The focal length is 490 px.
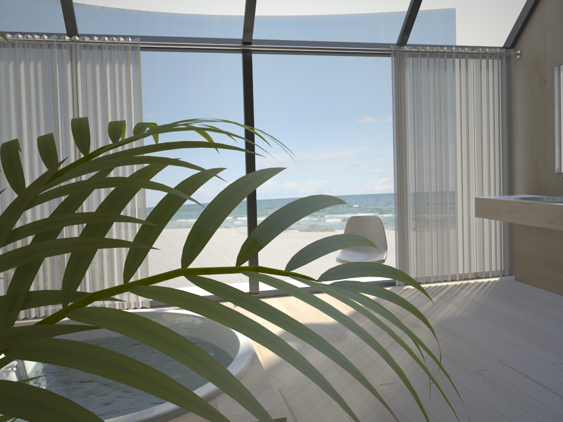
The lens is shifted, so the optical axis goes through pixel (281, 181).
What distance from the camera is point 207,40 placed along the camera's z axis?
394 cm

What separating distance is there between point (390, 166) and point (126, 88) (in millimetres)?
11581

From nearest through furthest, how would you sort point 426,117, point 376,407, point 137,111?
point 376,407 → point 137,111 → point 426,117

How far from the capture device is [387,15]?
46.9ft

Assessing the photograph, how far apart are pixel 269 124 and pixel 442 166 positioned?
407 inches

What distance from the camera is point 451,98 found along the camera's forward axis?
170 inches

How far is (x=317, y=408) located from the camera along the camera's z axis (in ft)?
7.19

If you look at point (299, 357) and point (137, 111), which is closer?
point (299, 357)

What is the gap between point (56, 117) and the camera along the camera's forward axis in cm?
359

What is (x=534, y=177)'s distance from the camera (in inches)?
170

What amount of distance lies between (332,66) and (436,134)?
1054 cm

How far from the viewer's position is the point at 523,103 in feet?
14.5

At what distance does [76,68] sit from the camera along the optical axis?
142 inches

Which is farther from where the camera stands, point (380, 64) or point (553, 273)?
point (380, 64)

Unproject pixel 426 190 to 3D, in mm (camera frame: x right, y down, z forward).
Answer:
(1282, 80, 4289)

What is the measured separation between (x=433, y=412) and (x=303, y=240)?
12460 millimetres

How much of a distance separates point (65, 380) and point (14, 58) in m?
2.34

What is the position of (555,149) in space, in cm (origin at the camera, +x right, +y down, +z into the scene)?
(227, -27, 404)

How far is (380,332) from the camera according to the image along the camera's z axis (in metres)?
3.15

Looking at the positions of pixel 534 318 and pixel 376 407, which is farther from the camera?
pixel 534 318

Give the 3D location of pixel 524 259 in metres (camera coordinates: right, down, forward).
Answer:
(2.14, 0.68, 4.28)

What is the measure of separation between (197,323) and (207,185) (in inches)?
441

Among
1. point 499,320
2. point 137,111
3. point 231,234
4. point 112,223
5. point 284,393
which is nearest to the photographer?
point 112,223
